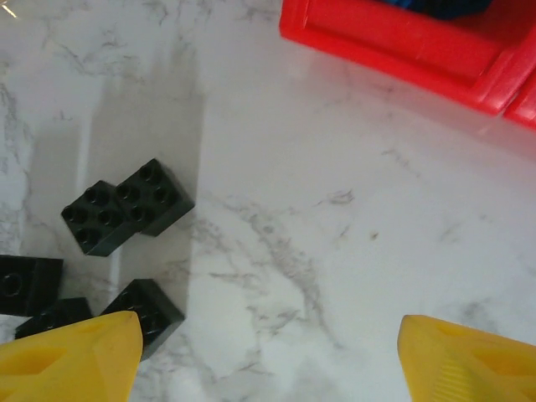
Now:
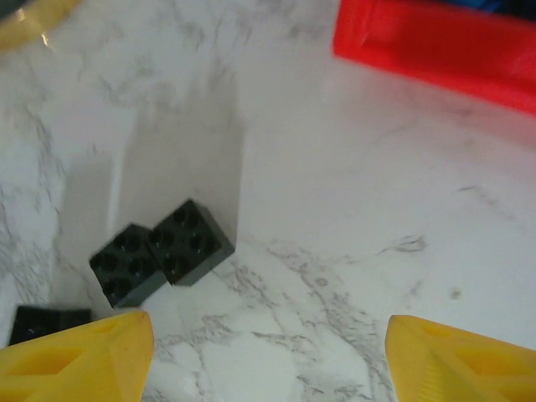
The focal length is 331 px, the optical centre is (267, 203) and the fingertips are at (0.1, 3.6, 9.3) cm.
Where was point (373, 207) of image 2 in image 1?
[312, 167]
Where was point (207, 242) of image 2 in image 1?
[170, 195]
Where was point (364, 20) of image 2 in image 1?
[305, 6]
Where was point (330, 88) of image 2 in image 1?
[279, 65]
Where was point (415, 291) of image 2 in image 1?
[343, 235]
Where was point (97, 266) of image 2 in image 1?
[68, 218]
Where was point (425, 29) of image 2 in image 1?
[354, 17]
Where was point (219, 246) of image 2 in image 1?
[181, 199]
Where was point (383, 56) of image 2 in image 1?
[321, 38]
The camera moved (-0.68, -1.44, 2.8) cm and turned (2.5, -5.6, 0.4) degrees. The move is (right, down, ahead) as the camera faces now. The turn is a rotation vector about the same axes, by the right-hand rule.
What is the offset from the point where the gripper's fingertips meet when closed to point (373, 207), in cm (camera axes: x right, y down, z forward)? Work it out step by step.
Match in image 1: (312, 167)
Lens distortion: small
Corrected for the turn = (312, 167) rotated by (-2.5, 5.6, -0.4) degrees = (345, 181)
Disparity in x = 345 − 373 = -28 px
Pixels from centre = 345 − 267 = 78 px
Depth = (focal length × move right − pixels from centre × move ahead) / disparity = (331 × (-0.68) − 78 × 2.8) / (-28) = (-225.08 − 218.4) / (-28) = -443.48 / (-28) = 15.8 cm
Right of the camera = (x − centre x) × depth / focal length = (373 − 267) × 15.8 / 331 = 5.1 cm
Down from the camera = (y − centre y) × depth / focal length = (207 − 203) × 15.8 / 331 = 0.2 cm
Offset = (right, down, depth) − fingertips = (5.1, 0.2, 15.8) − (0.1, 3.6, 9.3) = (5.0, -3.4, 6.5) cm
Between the fingers? no
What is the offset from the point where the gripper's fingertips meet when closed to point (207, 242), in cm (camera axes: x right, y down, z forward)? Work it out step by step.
Match in image 1: (170, 195)
Lens distortion: small
Corrected for the turn = (170, 195) rotated by (-2.5, 5.6, -0.4) degrees = (204, 210)
Disparity in y = 210 − 242 = -32 px
Pixels from centre = 210 − 203 = 7 px
Depth = (focal length × move down − pixels from centre × move ahead) / disparity = (331 × (-1.44) − 7 × 2.8) / (-32) = (-476.64 − 19.6) / (-32) = -496.24 / (-32) = 15.5 cm
Right of the camera = (x − centre x) × depth / focal length = (207 − 267) × 15.5 / 331 = -2.8 cm
Down from the camera = (y − centre y) × depth / focal length = (242 − 203) × 15.5 / 331 = 1.8 cm
Offset = (right, down, depth) − fingertips = (-2.8, 1.8, 15.5) − (0.1, 3.6, 9.3) = (-2.9, -1.8, 6.2) cm
Between the fingers? no
